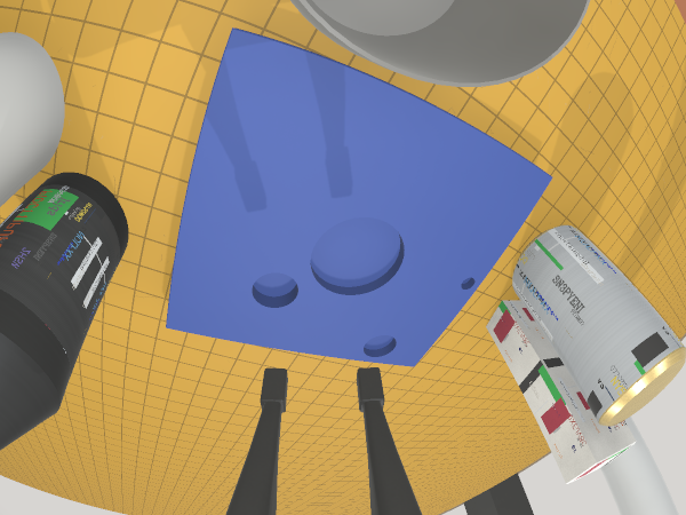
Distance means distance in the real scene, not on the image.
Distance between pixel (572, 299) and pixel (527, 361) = 6 cm
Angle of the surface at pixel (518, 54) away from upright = 1°
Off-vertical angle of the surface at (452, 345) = 90°
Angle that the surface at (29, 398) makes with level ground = 57°
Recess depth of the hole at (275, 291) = 1 cm
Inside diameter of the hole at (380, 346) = 2 cm
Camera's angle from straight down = 38°
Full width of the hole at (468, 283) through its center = 1 cm
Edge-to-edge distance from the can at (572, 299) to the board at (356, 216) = 3 cm
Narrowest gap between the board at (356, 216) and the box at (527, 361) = 5 cm
